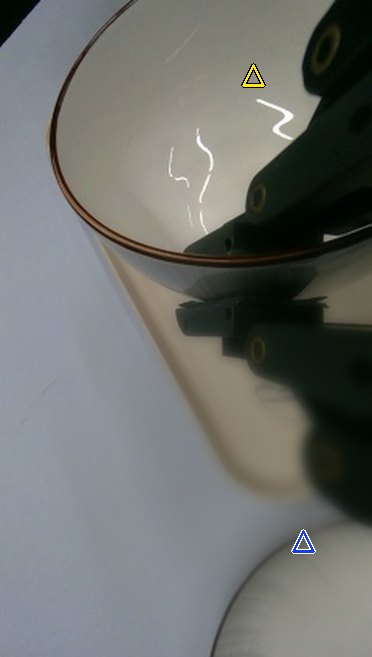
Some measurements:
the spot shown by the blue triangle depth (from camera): 15 cm.
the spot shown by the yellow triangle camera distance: 11 cm.
